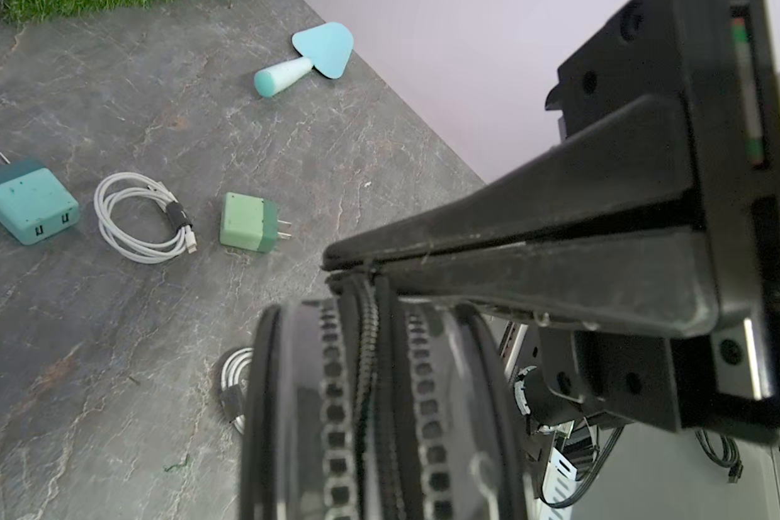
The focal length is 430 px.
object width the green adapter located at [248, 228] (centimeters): 5.0
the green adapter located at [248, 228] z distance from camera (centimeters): 37.0
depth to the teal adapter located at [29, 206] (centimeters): 28.9
